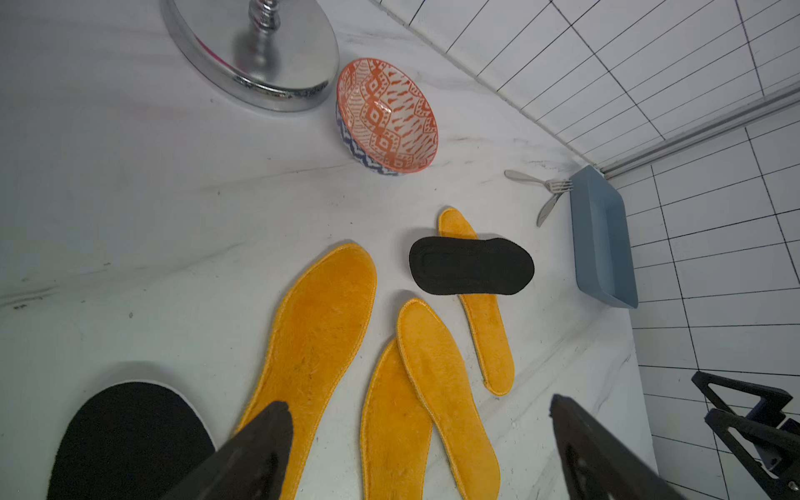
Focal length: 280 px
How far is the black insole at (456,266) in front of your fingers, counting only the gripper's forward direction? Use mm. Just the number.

245

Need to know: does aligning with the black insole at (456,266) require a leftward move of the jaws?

No.

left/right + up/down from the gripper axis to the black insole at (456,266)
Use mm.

right by 56 / down by 88

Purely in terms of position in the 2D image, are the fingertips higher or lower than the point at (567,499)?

Higher.

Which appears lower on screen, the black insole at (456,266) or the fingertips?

The fingertips.

